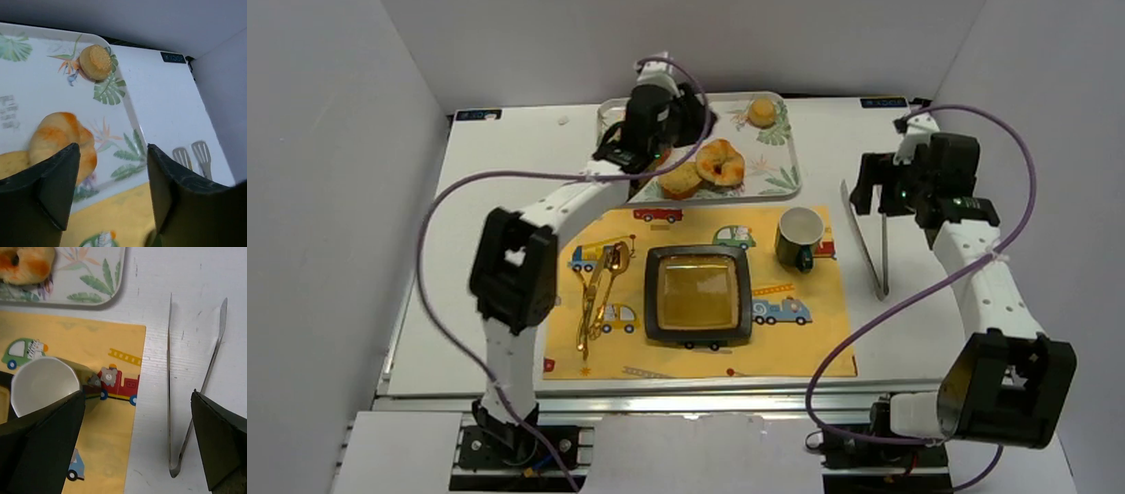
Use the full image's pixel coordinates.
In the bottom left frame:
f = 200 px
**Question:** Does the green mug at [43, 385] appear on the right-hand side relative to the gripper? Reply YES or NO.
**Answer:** NO

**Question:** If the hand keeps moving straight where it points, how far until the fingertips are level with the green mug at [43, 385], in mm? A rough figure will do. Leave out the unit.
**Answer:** 51

